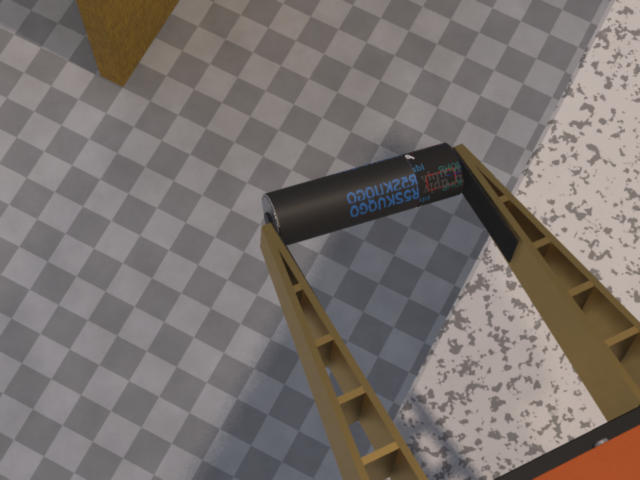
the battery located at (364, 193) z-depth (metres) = 0.43
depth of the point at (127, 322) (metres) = 1.46
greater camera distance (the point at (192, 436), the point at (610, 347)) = point at (192, 436)
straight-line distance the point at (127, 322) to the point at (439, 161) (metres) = 1.06
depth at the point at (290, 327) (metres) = 0.42
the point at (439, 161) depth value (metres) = 0.43
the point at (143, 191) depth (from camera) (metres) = 1.51
